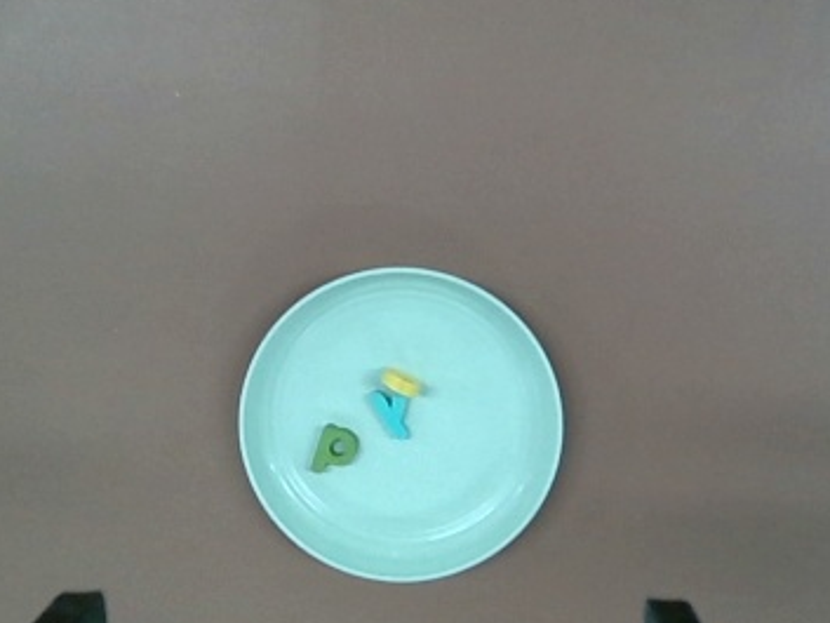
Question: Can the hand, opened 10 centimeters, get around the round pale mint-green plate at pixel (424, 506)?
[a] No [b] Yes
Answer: a

